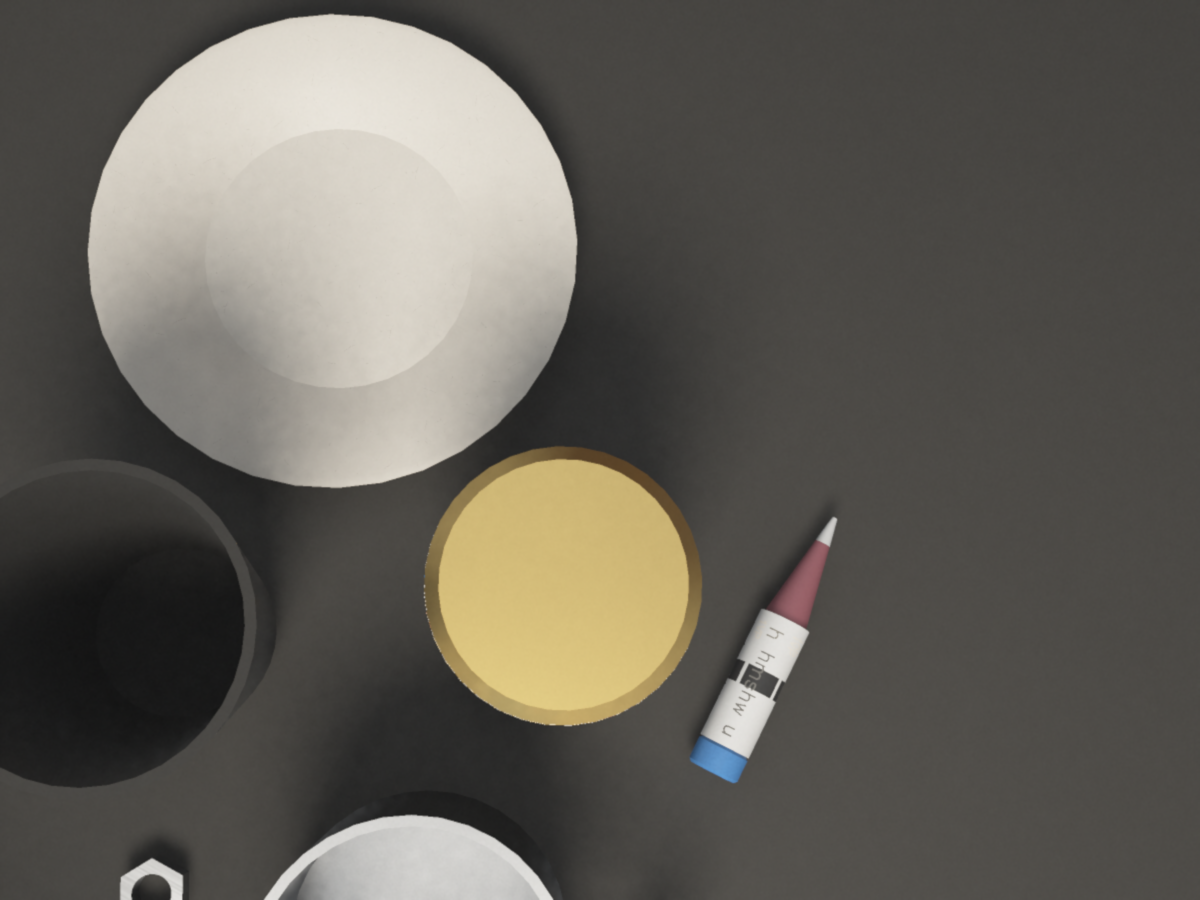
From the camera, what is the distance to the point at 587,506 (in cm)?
40.7

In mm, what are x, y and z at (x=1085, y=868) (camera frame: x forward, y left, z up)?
(510, -161, -139)

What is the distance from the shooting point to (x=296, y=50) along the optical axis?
1.699 ft

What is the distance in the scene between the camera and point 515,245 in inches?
20.35

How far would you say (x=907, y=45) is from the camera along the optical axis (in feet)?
1.787

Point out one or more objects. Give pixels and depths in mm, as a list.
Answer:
- marker [762, 668]: 496 mm
- plate [332, 251]: 521 mm

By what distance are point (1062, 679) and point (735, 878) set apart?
0.129 meters

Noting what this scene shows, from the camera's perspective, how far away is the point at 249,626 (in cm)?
39.5

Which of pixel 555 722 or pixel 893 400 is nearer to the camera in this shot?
pixel 555 722

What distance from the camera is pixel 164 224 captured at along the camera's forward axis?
1.682 feet

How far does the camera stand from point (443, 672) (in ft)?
1.668

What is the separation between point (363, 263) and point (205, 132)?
0.068 metres

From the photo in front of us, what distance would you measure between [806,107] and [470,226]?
0.126 m

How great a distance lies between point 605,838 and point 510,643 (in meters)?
0.130

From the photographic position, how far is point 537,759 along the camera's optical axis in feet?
1.661

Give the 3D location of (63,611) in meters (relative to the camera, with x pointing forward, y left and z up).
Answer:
(0.474, 0.166, -0.050)

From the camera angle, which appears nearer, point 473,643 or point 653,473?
point 473,643

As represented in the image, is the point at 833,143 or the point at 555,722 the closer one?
the point at 555,722
